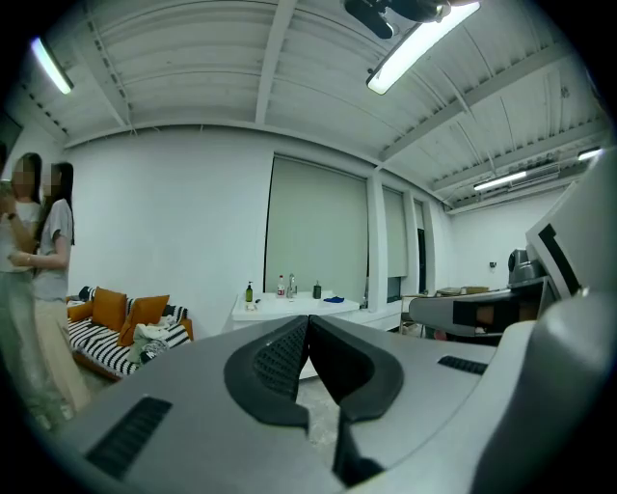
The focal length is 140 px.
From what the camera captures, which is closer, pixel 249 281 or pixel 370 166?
pixel 249 281

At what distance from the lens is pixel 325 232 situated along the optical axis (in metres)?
2.05

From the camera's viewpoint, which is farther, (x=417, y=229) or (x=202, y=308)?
(x=417, y=229)

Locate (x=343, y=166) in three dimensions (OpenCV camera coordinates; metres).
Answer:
(0.583, -1.290, 2.161)

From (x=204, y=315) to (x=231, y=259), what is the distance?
0.69 metres

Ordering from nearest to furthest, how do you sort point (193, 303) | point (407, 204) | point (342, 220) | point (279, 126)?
point (193, 303)
point (279, 126)
point (342, 220)
point (407, 204)

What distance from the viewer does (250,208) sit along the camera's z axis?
5.147ft

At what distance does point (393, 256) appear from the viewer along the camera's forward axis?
2.52m

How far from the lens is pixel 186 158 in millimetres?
1327

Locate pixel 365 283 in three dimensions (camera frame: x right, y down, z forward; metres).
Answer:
(0.955, 0.617, 2.263)

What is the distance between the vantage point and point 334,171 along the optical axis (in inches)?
87.09

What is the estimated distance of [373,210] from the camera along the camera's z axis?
2304 mm

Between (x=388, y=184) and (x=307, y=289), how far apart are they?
2.50 metres

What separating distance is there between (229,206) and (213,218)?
0.727 feet

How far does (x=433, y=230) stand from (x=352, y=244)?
7.934 ft

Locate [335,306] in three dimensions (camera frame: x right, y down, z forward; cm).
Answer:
(25.9, 57.8, 131.6)

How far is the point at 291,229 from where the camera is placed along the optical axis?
6.143 feet

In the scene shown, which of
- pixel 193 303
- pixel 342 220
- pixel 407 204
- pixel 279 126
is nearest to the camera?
pixel 193 303

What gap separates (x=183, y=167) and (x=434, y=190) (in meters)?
4.72

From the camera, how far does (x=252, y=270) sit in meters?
1.51

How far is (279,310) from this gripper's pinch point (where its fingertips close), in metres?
1.18

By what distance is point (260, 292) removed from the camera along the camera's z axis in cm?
151.4

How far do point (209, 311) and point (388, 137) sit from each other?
3363 mm

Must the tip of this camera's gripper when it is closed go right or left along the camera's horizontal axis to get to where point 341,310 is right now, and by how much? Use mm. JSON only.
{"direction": "right", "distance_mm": 307}

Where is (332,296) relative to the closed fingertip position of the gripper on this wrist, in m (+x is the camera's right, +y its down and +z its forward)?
(0.284, 0.559, 1.571)

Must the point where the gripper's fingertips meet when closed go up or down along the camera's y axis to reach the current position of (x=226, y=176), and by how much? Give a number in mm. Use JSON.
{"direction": "up", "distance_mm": 879}

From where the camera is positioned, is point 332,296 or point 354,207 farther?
point 354,207
